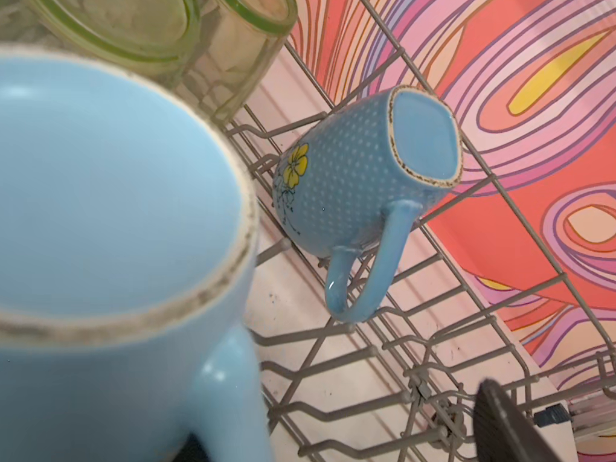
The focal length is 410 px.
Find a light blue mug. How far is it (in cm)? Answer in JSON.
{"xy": [369, 168], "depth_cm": 19.2}
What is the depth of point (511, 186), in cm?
57.8
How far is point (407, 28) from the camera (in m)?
0.54
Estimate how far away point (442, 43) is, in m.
0.54
